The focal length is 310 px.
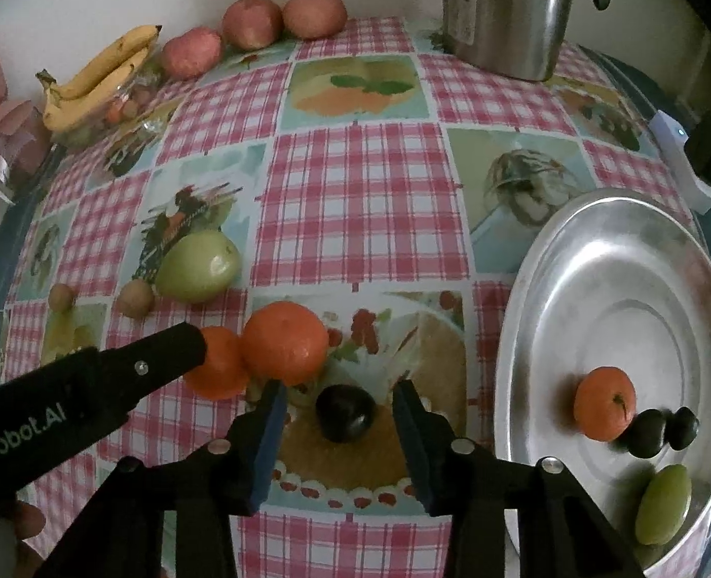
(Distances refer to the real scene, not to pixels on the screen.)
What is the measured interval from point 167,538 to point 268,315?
0.159 metres

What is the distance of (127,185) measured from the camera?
22.0 centimetres

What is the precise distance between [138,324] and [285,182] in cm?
13.6

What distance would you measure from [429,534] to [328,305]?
12.8cm

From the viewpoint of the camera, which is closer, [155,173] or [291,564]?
[291,564]

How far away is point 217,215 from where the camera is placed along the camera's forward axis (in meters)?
0.188

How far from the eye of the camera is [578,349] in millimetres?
133

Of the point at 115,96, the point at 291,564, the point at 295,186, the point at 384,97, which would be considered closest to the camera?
the point at 291,564

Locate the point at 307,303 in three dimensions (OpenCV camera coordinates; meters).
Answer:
(-0.025, 0.007, 0.160)

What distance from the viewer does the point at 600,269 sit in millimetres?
143

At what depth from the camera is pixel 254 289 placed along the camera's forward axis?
16.6 cm

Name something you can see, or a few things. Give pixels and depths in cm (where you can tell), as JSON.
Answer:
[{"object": "metal plate", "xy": [617, 264]}, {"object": "steel jug", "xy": [506, 16]}, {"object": "green fruit", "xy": [663, 503]}, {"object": "dark plum", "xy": [344, 412], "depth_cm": 12.4}]

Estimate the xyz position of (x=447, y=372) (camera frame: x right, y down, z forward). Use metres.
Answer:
(0.044, 0.039, 0.140)

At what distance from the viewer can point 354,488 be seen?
0.410ft

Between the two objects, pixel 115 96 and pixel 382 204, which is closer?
pixel 382 204

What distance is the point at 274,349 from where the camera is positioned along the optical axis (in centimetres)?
12.4

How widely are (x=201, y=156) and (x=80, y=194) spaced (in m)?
0.183

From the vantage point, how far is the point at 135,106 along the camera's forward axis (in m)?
0.262
